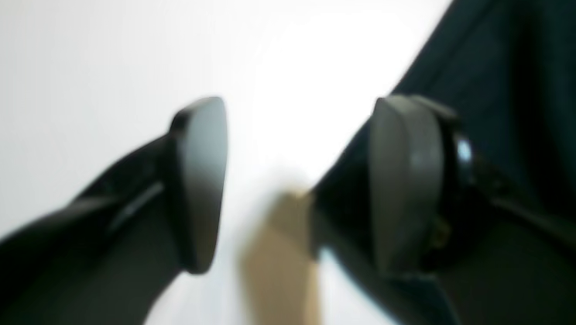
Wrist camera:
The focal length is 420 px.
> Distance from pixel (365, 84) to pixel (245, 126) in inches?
2.2
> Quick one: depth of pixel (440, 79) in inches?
7.4
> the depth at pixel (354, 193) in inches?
6.6
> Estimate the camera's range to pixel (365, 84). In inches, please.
7.2
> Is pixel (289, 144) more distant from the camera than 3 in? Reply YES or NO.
YES
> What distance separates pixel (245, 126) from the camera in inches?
6.7
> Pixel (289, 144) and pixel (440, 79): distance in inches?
3.0
